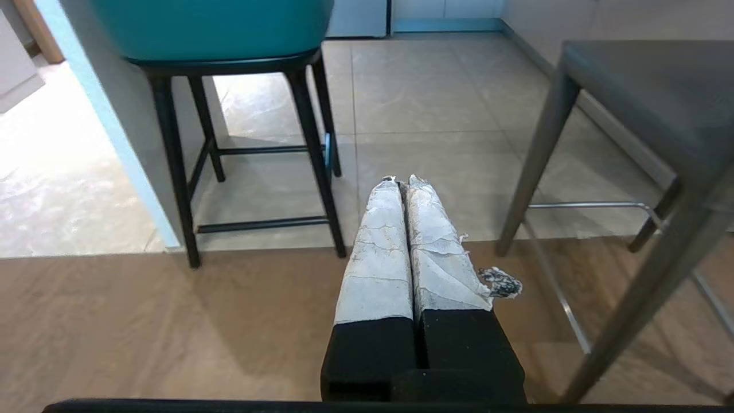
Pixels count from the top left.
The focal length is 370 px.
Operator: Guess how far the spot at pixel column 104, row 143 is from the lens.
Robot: 1431 millimeters
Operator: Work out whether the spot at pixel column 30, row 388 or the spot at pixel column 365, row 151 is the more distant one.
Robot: The spot at pixel column 365, row 151
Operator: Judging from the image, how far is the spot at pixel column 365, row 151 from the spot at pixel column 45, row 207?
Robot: 1047 millimeters
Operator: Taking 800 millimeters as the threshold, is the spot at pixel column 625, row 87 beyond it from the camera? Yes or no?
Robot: No
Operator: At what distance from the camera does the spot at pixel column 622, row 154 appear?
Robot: 1365 millimeters
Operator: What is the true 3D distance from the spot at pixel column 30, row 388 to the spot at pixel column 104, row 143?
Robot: 982 millimeters
